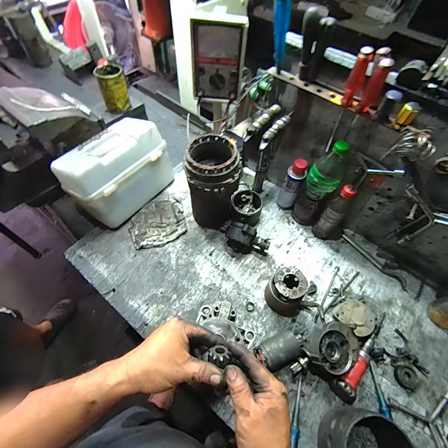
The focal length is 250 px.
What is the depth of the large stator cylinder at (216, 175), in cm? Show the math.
Opposite edges: (202, 135), (220, 227)
Physical size ≈ 24.7 cm
Size in the image = √((220 - 202)² + (227 - 135)²) = 94 px
Distance from the camera = focal length · physical size / size in the image = 250 · 24.7 / 94 = 65.7 cm
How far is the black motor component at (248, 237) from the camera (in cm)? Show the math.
Opposite edges: (219, 230), (270, 243)
Physical size ≈ 13.9 cm
Size in the image = √((270 - 219)² + (243 - 230)²) = 53 px
Distance from the camera = focal length · physical size / size in the image = 250 · 13.9 / 53 = 65.6 cm
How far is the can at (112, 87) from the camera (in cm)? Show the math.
Opposite edges: (104, 63), (123, 112)
Physical size ≈ 16.1 cm
Size in the image = √((123 - 104)² + (112 - 63)²) = 53 px
Distance from the camera = focal length · physical size / size in the image = 250 · 16.1 / 53 = 75.9 cm
